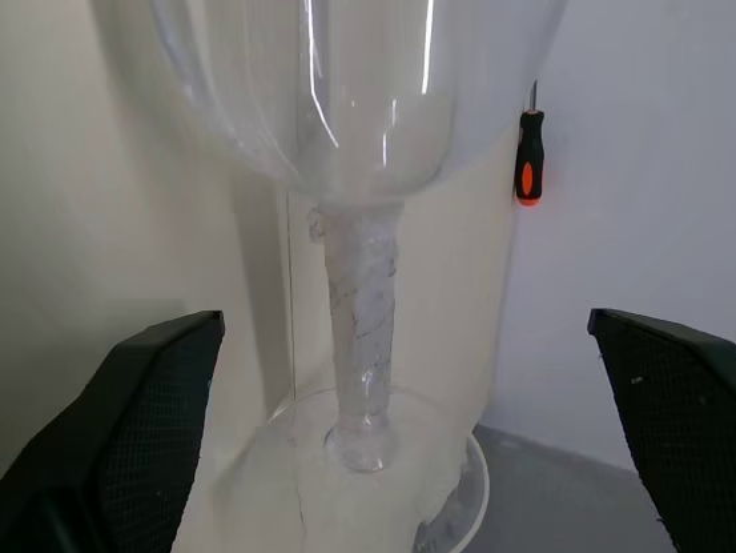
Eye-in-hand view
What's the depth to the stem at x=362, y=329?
About 12.2 centimeters from the camera.
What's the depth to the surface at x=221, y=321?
About 10.0 centimeters from the camera.
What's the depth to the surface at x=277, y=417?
About 17.1 centimeters from the camera.
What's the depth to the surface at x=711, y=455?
About 7.1 centimeters from the camera.
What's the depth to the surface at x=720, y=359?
About 7.3 centimeters from the camera.
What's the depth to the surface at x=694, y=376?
About 7.4 centimeters from the camera.
